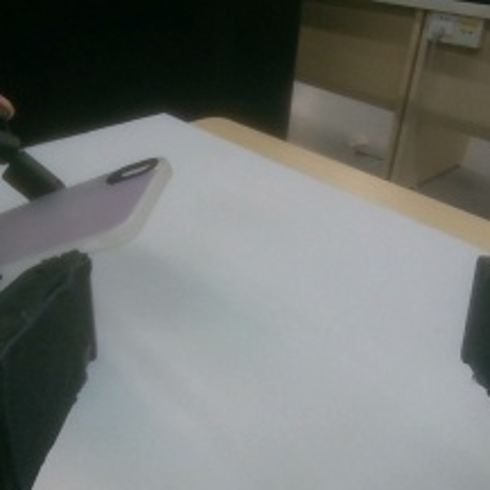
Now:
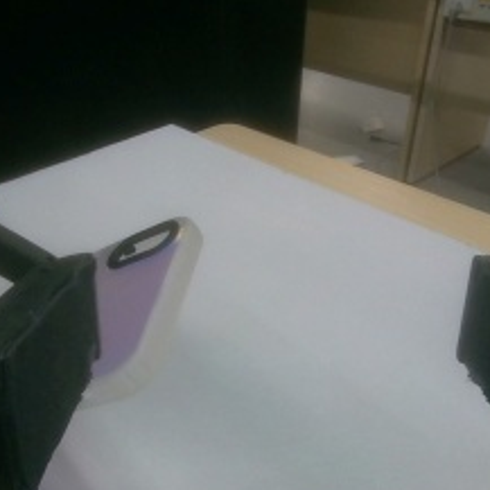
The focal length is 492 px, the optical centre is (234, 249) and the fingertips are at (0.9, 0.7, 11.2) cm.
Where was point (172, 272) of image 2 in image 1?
[148, 191]
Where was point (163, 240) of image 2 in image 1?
[144, 169]
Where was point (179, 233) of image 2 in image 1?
[157, 166]
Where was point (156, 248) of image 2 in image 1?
[138, 173]
